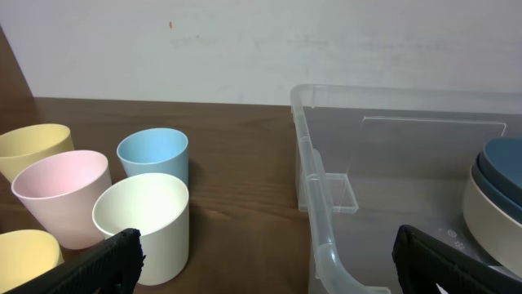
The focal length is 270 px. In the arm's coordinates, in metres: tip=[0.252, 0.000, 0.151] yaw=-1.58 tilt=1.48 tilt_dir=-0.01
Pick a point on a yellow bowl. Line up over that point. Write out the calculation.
Yellow bowl: pixel (29, 247)
Where the gripper would land: below the picture
Gap right in the picture ≈ -0.173 m
Gap up in the picture ≈ 0.065 m
Picture right, in the arm's axes = (cos(yaw), sin(yaw)) = (cos(-1.58), sin(-1.58)) = (-0.009, -1.000)
Picture up, in the arm's axes = (-sin(yaw), cos(yaw)) = (1.000, -0.009)
Move = gap right * picture right + gap up * picture up = -0.173 * (-0.009, -1.000) + 0.065 * (1.000, -0.009) = (0.067, 0.172) m
Target = tip + move = (0.252, 0.000) + (0.067, 0.172) = (0.319, 0.172) m
Length of the move = sqrt(0.067^2 + 0.172^2) = 0.185 m
Already lined up (within 0.02 m)? 0.185 >= 0.02, so no
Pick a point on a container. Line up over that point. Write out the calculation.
Container: pixel (392, 141)
Where the gripper would land: below the picture
Gap right in the picture ≈ 0.179 m
Gap up in the picture ≈ 0.246 m
Picture right, in the arm's axes = (cos(yaw), sin(yaw)) = (cos(-1.58), sin(-1.58)) = (-0.009, -1.000)
Picture up, in the arm's axes = (-sin(yaw), cos(yaw)) = (1.000, -0.009)
Move = gap right * picture right + gap up * picture up = 0.179 * (-0.009, -1.000) + 0.246 * (1.000, -0.009) = (0.244, -0.181) m
Target = tip + move = (0.252, 0.000) + (0.244, -0.181) = (0.496, -0.181) m
Length of the move = sqrt(0.244^2 + (-0.181)^2) = 0.304 m
Already lined up (within 0.02 m)? 0.304 >= 0.02, so no
